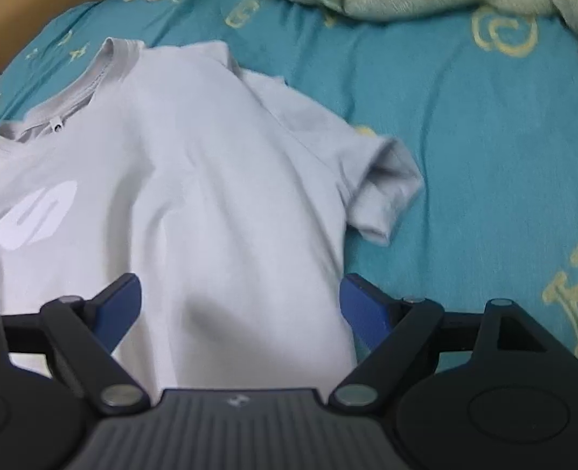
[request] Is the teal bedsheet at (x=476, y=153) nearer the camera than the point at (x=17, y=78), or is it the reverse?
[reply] The teal bedsheet at (x=476, y=153)
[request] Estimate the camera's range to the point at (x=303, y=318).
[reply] 7.7 inches
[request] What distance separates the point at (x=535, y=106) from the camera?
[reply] 9.1 inches
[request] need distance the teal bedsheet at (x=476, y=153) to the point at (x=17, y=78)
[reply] 31.8 inches
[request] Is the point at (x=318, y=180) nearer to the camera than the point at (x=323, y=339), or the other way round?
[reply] The point at (x=323, y=339)
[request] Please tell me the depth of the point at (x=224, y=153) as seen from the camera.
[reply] 10.6 inches
